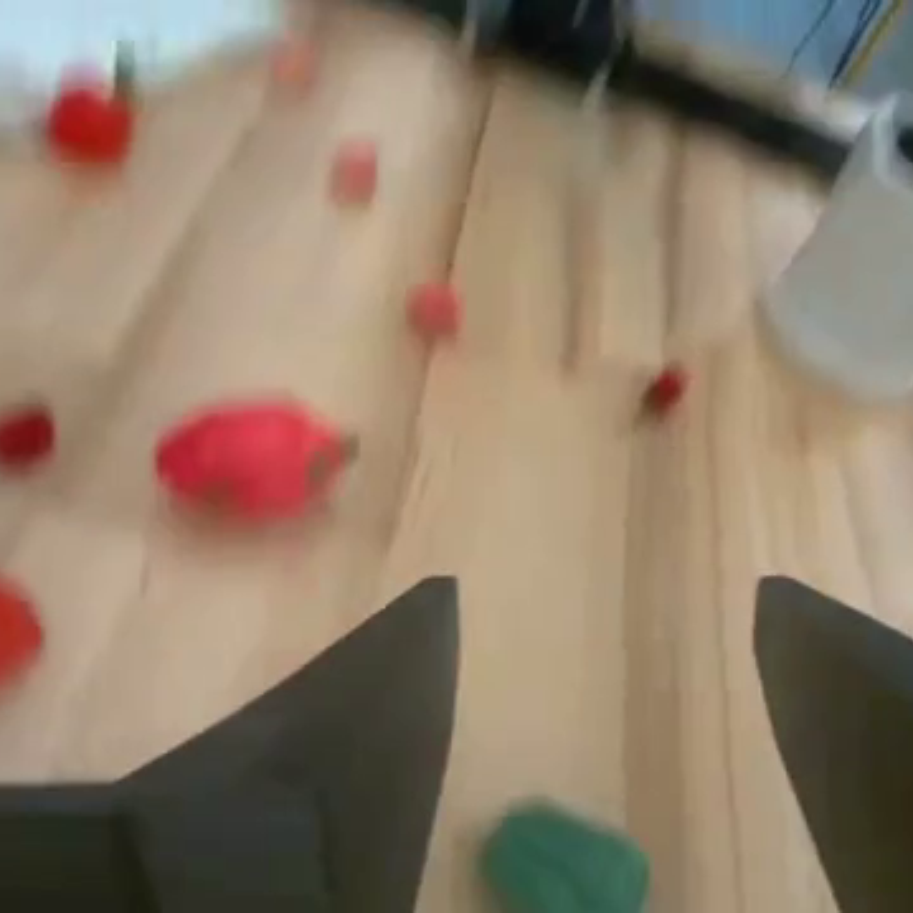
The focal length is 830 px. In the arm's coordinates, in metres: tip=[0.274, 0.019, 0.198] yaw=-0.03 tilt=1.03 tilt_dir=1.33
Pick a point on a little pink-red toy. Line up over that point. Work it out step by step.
Little pink-red toy: pixel (252, 457)
Going straight down, the gripper lands at: (357, 878)
Gap right in the picture ≈ -0.064 m
Gap up in the picture ≈ 0.135 m
Picture right, in the arm's axes = (cos(yaw), sin(yaw)) = (cos(-0.03), sin(-0.03)) = (1.000, -0.030)
Picture up, in the arm's axes = (-sin(yaw), cos(yaw)) = (0.030, 1.000)
Move = gap right × picture right + gap up × picture up = -0.064 × (1.000, -0.030) + 0.135 × (0.030, 1.000) = (-0.060, 0.137) m
Target = tip + move = (0.274, 0.019) + (-0.060, 0.137) = (0.214, 0.156) m
Length of the move = √((-0.060)² + 0.137²) = 0.150 m
Lined up already (within 0.02 m)? 0.150 ≥ 0.02, so no
